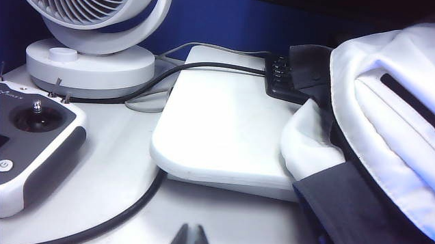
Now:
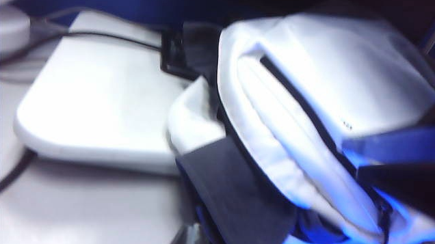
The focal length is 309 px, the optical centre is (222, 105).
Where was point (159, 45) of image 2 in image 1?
[263, 70]
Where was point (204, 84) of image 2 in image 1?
[314, 106]
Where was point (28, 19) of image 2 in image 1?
[153, 56]
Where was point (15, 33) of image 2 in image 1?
[143, 69]
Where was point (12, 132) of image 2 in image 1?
[146, 155]
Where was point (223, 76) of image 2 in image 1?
[338, 98]
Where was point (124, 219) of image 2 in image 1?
[244, 241]
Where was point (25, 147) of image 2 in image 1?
[158, 169]
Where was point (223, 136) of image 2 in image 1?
[343, 161]
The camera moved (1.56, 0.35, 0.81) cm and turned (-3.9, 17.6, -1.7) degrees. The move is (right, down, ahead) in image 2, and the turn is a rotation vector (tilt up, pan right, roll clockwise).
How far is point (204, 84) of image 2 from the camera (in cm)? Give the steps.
In image 1: (314, 106)
Lens distortion: small
With the camera's turn undone = (314, 106) rotated by (3.9, -17.6, 1.7) degrees = (217, 86)
Disparity in x = 217 - 204 = 13 px
Pixels from centre = 217 - 222 = -5 px
Depth = (focal length * move right - pixels from centre * move ahead) / disparity = (309 * 1.56 - (-5) * 0.81) / 13 = (482.04 - (-4.05)) / 13 = 486.09 / 13 = 37.4 cm
